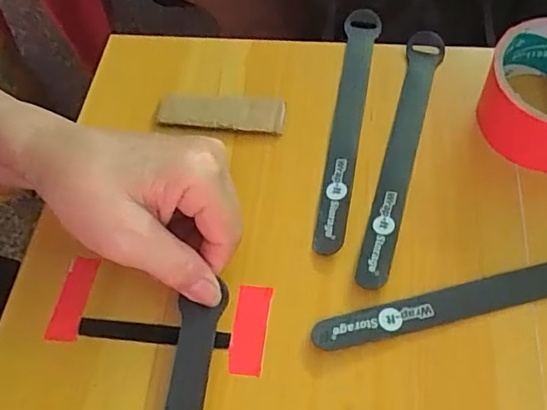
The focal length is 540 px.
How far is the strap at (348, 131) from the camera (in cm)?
36.4
